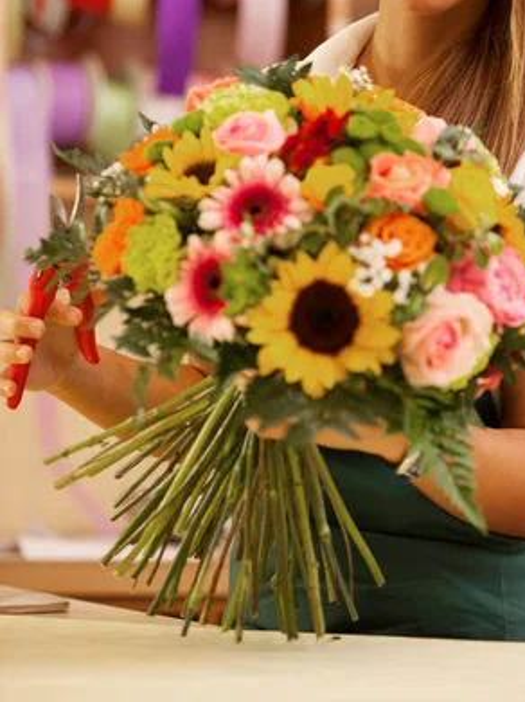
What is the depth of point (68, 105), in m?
4.832
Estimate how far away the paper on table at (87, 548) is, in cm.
421.6
